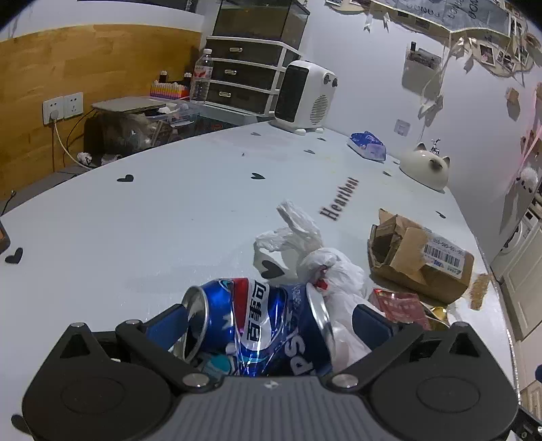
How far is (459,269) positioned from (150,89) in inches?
47.94

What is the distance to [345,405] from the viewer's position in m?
0.051

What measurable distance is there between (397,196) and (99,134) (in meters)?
1.056

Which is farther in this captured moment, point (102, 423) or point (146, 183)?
point (146, 183)

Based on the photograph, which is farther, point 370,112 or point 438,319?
point 370,112

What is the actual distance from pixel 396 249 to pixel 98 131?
42.00 inches

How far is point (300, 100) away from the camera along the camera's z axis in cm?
63.7

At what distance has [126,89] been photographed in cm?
76.4

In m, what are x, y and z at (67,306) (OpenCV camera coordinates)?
(-0.170, 0.049, 0.157)

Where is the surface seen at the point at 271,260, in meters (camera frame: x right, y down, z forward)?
(0.001, 0.013, 0.261)

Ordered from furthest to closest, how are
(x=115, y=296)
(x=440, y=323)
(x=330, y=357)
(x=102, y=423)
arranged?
(x=440, y=323) > (x=115, y=296) > (x=330, y=357) > (x=102, y=423)

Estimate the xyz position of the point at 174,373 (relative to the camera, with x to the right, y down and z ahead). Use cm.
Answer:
(-2.8, 3.7, 6.4)

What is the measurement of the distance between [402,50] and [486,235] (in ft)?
2.690

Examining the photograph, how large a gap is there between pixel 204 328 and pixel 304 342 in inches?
2.14

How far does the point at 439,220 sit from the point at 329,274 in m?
0.454

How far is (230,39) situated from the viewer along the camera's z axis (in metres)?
0.680

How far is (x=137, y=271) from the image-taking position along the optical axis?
20.7 centimetres

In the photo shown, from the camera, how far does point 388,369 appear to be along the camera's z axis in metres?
0.067

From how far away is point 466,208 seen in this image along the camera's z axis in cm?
79.3

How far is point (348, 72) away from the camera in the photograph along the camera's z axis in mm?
772

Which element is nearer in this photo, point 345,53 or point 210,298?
point 210,298

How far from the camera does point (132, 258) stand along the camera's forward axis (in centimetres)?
21.7

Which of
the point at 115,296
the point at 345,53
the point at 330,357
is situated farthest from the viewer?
the point at 345,53
